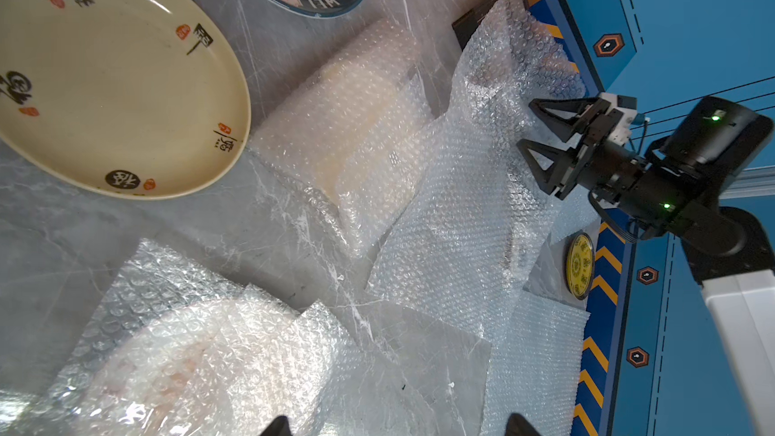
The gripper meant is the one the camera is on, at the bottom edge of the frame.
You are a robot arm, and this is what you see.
Compute the distance along the gripper's forward axis from the finger tips to the bare cream plate at x=109, y=87. Roughly is fine. Use a full sentence. -> In the pointing direction, the distance still to close between the jaws and the bare cream plate at x=109, y=87 is 18 cm.
how much sideways and how much vertical for the gripper to target the bare cream plate at x=109, y=87
Roughly is fine. Use a full sentence. -> In its own frame, the gripper should go toward the bare cream plate at x=109, y=87 by 20 cm to the left and 9 cm up.
